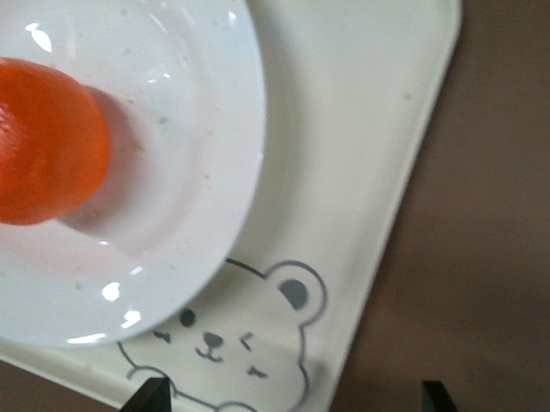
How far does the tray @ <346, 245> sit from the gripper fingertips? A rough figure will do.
~75 millimeters
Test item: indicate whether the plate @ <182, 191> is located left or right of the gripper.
left
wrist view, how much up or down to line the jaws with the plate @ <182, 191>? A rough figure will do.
76 millimeters up
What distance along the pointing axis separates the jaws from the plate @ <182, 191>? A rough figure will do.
~63 millimeters
